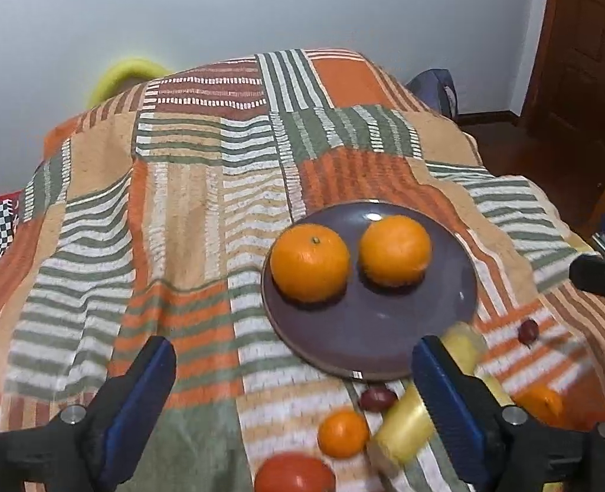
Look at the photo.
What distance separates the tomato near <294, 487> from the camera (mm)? 168 mm.
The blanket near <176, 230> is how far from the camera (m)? 0.359 m.
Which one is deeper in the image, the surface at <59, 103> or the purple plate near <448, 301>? The surface at <59, 103>.
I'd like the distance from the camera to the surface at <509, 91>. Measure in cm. 185.2 cm.
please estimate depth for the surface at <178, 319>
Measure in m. 0.303 m.
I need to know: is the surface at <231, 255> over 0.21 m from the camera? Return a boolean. True
